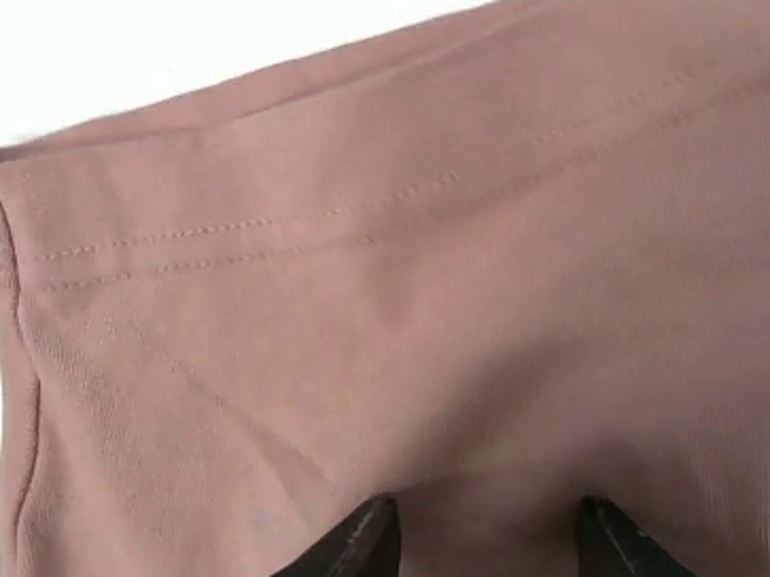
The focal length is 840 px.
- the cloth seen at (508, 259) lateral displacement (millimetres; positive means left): -4
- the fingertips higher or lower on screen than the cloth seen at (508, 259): lower
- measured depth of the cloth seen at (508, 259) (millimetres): 144
